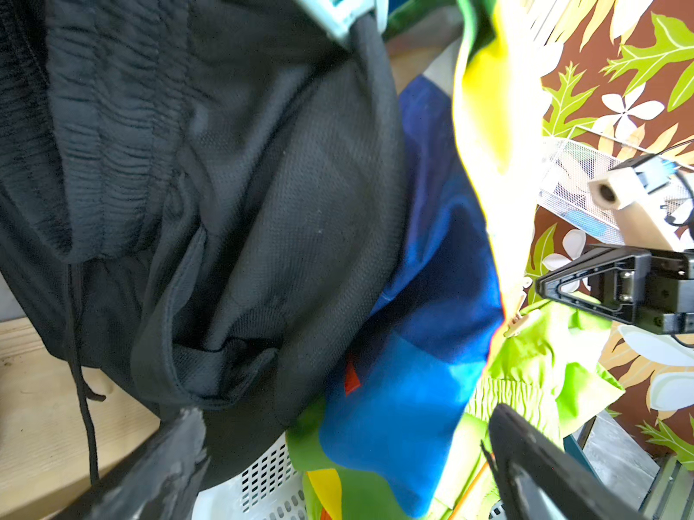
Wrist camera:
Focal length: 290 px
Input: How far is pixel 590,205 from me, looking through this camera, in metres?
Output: ~0.653 metres
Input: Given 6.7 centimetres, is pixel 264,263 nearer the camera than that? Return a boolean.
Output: false
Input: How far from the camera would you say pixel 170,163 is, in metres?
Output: ~0.133 metres
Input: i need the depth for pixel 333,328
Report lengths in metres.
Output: ~0.125 metres
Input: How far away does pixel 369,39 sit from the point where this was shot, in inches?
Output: ~3.4 inches
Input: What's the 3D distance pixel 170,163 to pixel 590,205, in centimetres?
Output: ~81.2 centimetres
